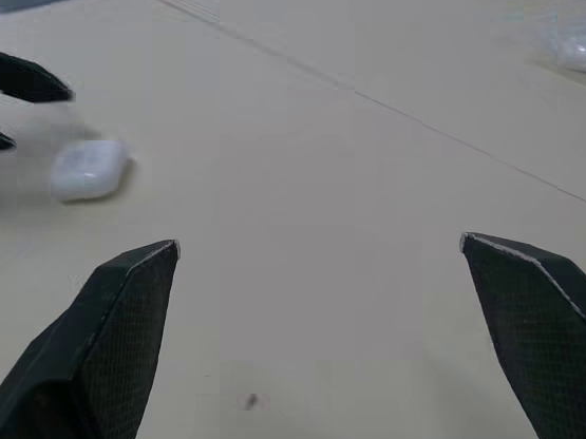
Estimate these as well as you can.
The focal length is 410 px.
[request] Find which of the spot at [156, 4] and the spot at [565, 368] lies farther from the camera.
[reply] The spot at [156, 4].
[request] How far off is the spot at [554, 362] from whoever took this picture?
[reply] ~2.7 in.
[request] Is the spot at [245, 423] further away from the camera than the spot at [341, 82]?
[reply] No.
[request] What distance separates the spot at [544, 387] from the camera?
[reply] ~2.8 in.
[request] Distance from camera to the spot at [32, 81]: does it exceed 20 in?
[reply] No.
